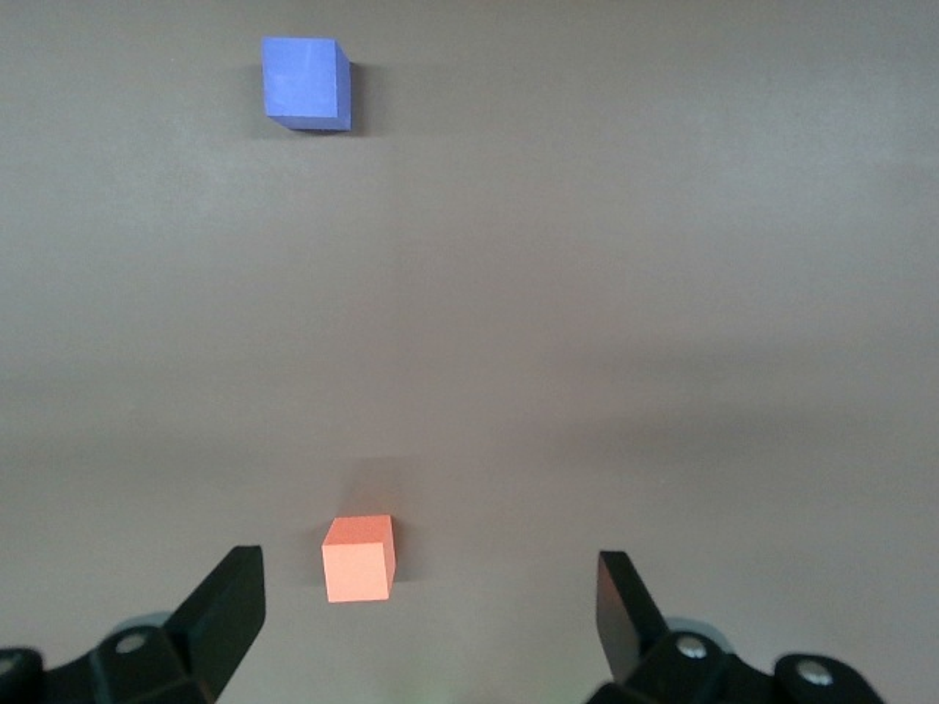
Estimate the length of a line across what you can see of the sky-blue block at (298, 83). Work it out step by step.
Actual span ≈ 7.0 cm
Endpoints: (264, 83), (349, 83)
Span in the image = 349 − 264 = 85 px
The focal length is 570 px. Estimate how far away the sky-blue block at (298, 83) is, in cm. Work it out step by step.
Depth = focal length × actual span / span in the image = 570 × 7.0 / 85 = 46.9 cm
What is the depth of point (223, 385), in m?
0.571
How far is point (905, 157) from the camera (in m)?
0.539
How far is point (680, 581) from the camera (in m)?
0.629
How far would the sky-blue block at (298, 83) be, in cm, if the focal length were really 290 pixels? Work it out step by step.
Depth = focal length × actual span / span in the image = 290 × 7.0 / 85 = 23.9 cm
